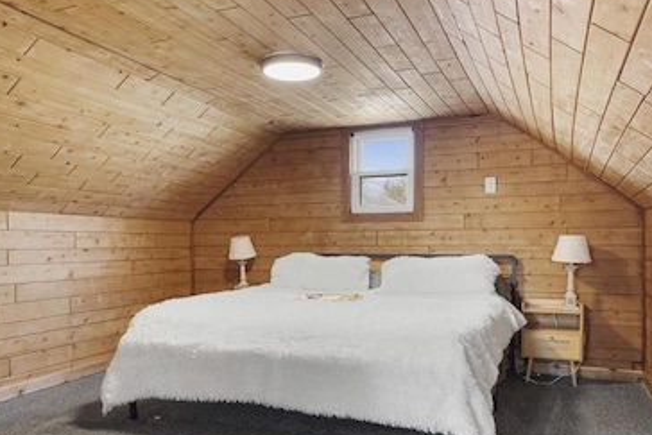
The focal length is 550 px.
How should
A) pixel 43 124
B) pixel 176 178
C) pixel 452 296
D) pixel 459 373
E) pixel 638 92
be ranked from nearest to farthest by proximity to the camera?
1. pixel 638 92
2. pixel 459 373
3. pixel 43 124
4. pixel 452 296
5. pixel 176 178

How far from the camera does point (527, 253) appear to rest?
4229 millimetres

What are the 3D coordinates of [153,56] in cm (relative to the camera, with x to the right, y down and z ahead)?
(-87, -81, 283)

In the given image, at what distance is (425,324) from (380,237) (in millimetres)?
2103

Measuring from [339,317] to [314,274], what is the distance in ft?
5.17

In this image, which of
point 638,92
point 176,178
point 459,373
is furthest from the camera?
point 176,178

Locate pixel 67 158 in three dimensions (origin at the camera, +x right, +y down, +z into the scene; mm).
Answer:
(-1612, -363, 3463)

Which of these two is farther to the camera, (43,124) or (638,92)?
(43,124)

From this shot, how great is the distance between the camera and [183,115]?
12.2ft

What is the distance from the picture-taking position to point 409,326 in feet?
8.48

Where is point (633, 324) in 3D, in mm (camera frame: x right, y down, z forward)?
(2172, 765, 3909)

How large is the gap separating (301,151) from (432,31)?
99.1 inches

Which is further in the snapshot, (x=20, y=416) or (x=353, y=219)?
(x=353, y=219)

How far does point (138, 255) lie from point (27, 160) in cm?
159

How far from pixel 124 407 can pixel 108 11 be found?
7.40 ft

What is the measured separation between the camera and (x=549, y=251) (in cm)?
418

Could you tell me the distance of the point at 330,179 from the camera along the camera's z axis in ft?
15.9

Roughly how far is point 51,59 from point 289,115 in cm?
193

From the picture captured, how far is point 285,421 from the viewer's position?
3.01 metres

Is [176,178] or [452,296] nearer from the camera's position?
[452,296]

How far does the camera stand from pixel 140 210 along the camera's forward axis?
4622 millimetres

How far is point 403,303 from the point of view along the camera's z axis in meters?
3.39

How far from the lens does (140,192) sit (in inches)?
172
